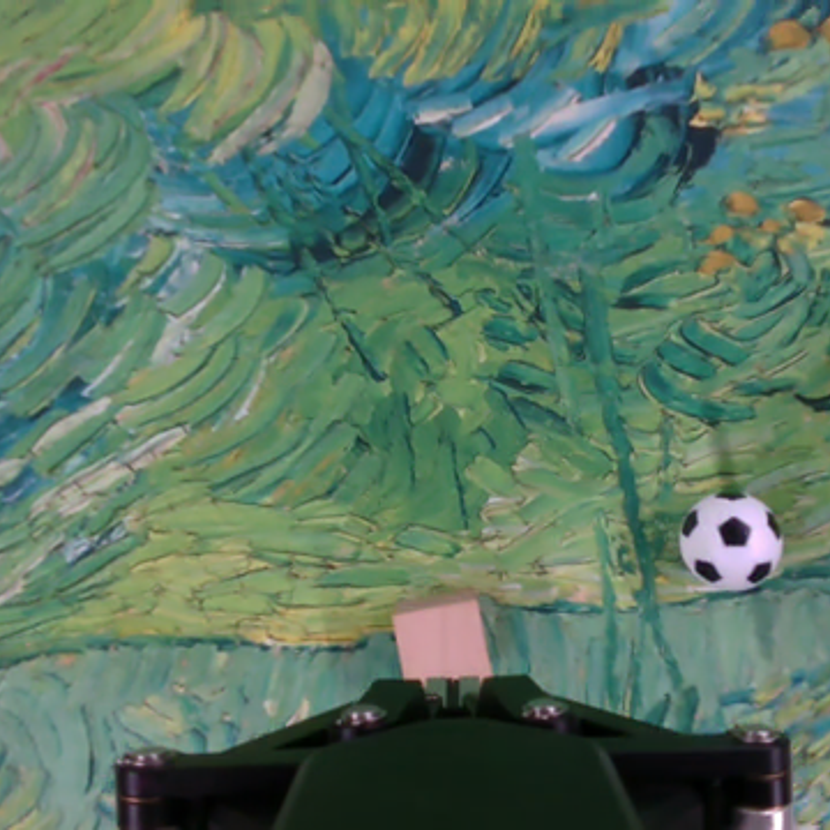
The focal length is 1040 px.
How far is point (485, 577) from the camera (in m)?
0.393
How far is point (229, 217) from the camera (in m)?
0.393
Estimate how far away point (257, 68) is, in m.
0.395
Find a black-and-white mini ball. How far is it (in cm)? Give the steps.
Location: (732, 545)
Endpoints: (681, 542), (782, 542)
Span in pixels = 782 − 681 = 101 px
Physical span ≈ 3.5 cm
Distance = focal length × physical span / span in pixels = 1040 × 3.5 / 101 = 36.0 cm
